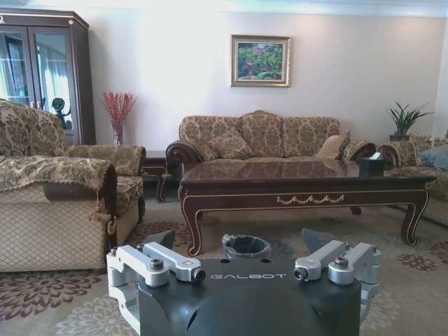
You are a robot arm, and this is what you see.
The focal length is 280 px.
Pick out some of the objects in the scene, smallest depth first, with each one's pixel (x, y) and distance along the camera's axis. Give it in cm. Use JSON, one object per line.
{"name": "floral cushion", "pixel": [17, 171], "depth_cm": 129.1}
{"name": "floral rug", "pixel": [412, 299], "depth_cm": 133.6}
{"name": "floral sofa", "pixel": [62, 206], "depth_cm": 144.5}
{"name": "black trash can", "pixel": [236, 246], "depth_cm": 145.1}
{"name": "floral cushion", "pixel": [15, 124], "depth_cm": 167.9}
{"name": "floral cushion", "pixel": [129, 189], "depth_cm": 182.5}
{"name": "floral cushion", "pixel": [47, 138], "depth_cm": 197.0}
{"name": "dark tissue box", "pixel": [367, 166], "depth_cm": 201.4}
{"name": "floral cushion", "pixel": [125, 159], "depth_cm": 224.2}
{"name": "floral sofa", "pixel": [403, 157], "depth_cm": 266.8}
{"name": "wooden side table", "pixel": [155, 164], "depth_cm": 291.8}
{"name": "wooden glass cabinet", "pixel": [45, 55], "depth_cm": 308.8}
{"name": "floral cushion", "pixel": [229, 145], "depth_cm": 324.2}
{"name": "floral cushion", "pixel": [261, 130], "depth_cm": 349.6}
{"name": "floral sofa", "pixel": [269, 137], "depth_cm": 350.1}
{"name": "floral cushion", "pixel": [302, 136], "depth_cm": 350.7}
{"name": "framed painting", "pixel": [258, 61], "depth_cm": 364.3}
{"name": "green potted plant", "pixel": [404, 119], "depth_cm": 366.3}

